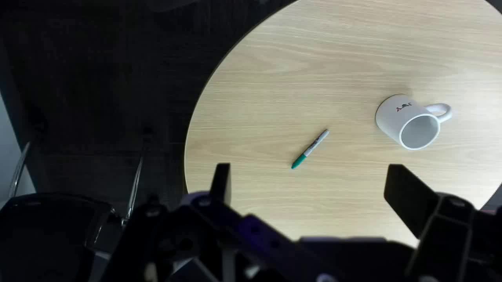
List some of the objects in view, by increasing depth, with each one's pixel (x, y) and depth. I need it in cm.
- white mug: [413, 126]; 67.1 cm
- black chair: [46, 237]; 99.9 cm

